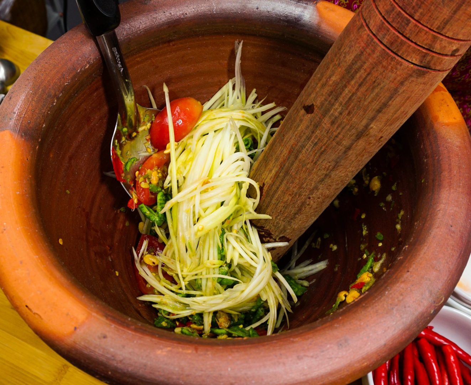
What's the biggest dimension of the green papaya salad near x=210, y=219?
16 cm
What width must the gripper clear to close on the green papaya salad near x=210, y=219?
10 cm
What's the distance to the red chili pepper near x=429, y=361 from the camera position?
36 cm
Would the halved cherry tomato near x=153, y=269 make it through a 4.7 cm-wide passage? Write 1 for yes and 0 for no.
1
Can you tell whether the red chili pepper near x=429, y=361 is broader than 2 cm? Write 1 for yes and 0 for no.
0
